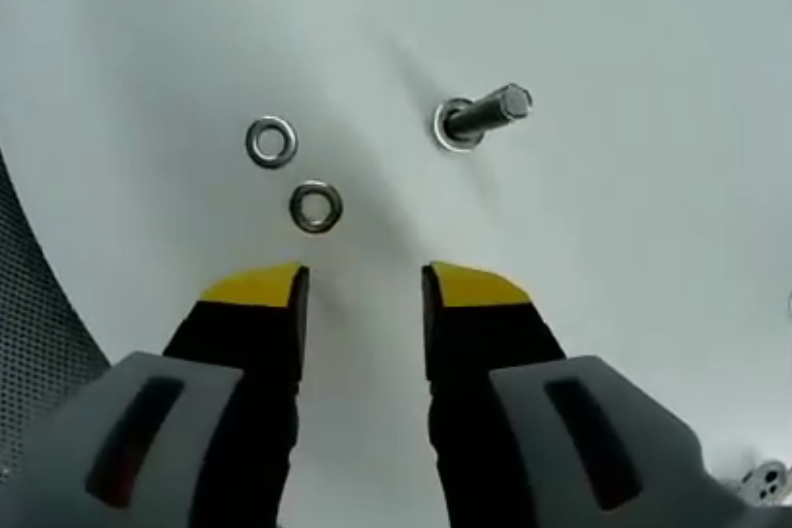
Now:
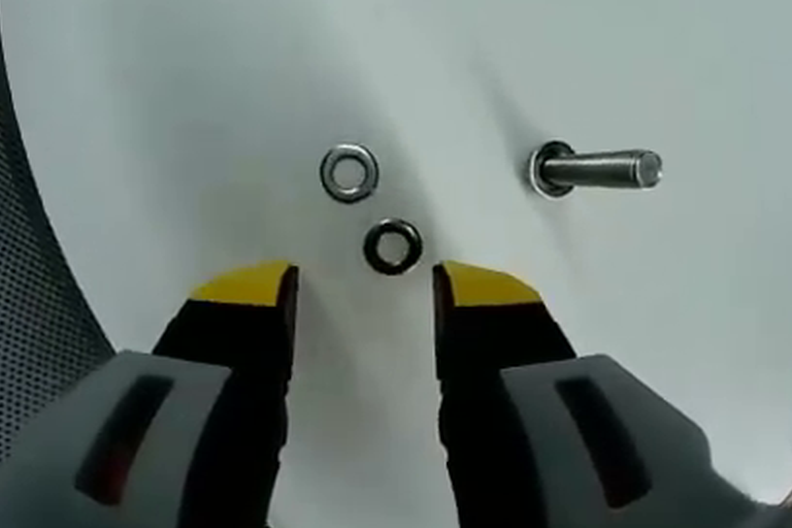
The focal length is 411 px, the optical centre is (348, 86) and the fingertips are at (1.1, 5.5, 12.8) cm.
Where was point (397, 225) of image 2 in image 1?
[318, 187]
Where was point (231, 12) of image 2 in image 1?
[167, 14]
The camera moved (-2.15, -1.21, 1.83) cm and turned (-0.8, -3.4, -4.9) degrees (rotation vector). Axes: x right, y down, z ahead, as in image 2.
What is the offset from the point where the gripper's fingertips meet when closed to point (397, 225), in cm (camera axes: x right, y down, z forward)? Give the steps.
In image 1: (318, 187)
Lens distortion: small
Corrected for the turn = (318, 187) rotated by (0.8, 3.4, 4.9) degrees = (334, 179)
Shift in x = 334 − 397 = -63 px
Pixels from centre = 334 − 348 = -14 px
Depth = (focal length × move right − pixels from centre × move ahead) ÷ shift = (411 × (-2.15) − (-14) × 1.83) ÷ (-63) = (-883.65 − (-25.62)) ÷ (-63) = -858.03 ÷ (-63) = 13.6 cm
Right of the camera ≈ 1.7 cm
Down from the camera ≈ 4.8 cm
Offset = (right, down, depth) − fingertips = (1.7, 4.8, 13.6) − (1.1, 5.5, 12.8) = (0.6, -0.7, 0.8) cm
Between the fingers? maybe
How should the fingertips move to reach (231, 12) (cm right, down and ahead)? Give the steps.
In image 1: (167, 14)
Lens distortion: too large to triangulate
Estimated depth ≈ 14.7 cm
Right of the camera ≈ -4.3 cm
Down from the camera ≈ -2.8 cm
Offset = (right, down, depth) − fingertips = (-4.3, -2.8, 14.7) − (1.1, 5.5, 12.8) = (-5.4, -8.3, 1.9) cm
Between the fingers? no
